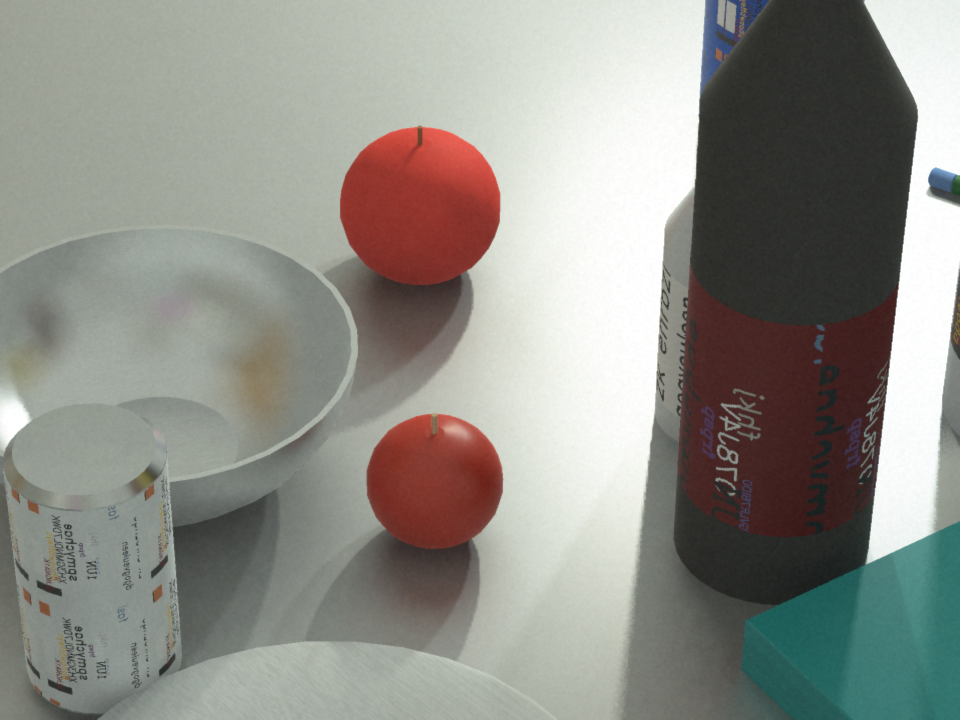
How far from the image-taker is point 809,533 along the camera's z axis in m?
1.307

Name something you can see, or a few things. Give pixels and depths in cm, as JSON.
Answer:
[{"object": "can", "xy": [93, 555], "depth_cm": 121.4}]

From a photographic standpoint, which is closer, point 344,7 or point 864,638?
point 864,638

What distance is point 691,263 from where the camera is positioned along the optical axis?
1.267 metres

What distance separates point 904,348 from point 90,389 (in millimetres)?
394

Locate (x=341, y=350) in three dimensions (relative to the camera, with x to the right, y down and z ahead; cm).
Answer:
(-6.4, -0.4, 139.5)

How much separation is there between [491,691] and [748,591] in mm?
134

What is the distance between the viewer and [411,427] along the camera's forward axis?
1.339 metres

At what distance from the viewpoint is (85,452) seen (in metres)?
1.220

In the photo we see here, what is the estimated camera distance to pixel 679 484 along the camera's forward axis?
1337 millimetres

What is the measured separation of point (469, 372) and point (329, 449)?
0.287 feet

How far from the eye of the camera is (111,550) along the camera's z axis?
1.215 meters

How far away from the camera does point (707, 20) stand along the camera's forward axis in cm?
157.7

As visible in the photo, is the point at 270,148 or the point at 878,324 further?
the point at 270,148

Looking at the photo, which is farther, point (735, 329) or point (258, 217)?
point (258, 217)

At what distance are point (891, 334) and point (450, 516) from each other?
8.22 inches

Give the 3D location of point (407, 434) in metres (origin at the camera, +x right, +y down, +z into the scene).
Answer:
(-0.032, 0.033, 1.336)

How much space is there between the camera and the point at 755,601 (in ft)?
4.368
